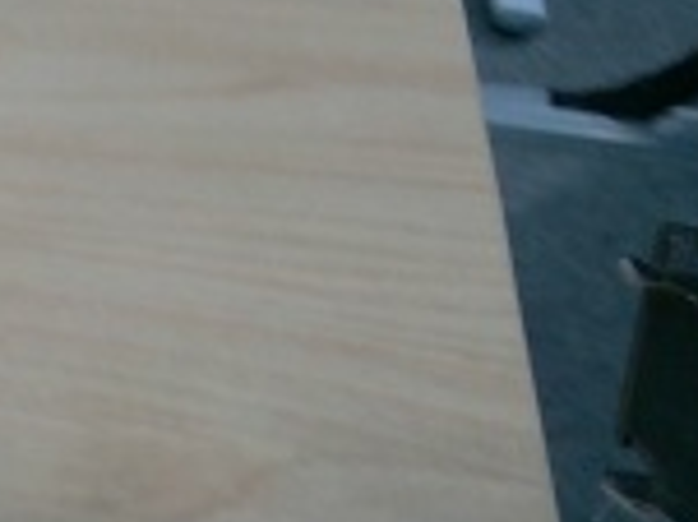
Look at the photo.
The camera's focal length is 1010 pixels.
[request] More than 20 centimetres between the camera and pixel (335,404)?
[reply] no
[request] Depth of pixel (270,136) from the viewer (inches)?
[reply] 8.2 inches.
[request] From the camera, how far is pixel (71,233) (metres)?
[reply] Its depth is about 0.178 metres.
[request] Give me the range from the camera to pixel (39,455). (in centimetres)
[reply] 14.3 centimetres from the camera.
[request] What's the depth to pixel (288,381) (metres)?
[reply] Its depth is about 0.163 metres.
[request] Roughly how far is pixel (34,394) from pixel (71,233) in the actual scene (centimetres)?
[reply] approx 3.7 centimetres
